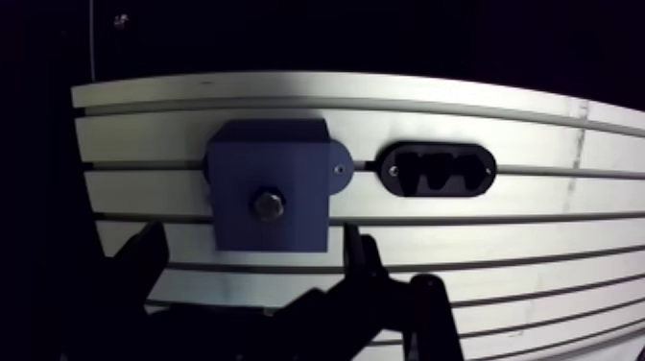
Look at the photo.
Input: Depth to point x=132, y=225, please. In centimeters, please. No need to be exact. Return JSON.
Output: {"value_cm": 31}
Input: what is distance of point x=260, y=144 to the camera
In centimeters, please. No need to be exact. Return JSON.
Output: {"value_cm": 21}
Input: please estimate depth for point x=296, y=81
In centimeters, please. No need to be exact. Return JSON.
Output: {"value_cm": 27}
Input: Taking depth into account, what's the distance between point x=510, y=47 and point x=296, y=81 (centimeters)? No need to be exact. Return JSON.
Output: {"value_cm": 18}
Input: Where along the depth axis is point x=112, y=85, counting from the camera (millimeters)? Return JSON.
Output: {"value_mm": 261}
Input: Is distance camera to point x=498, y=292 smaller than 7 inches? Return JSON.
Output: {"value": false}
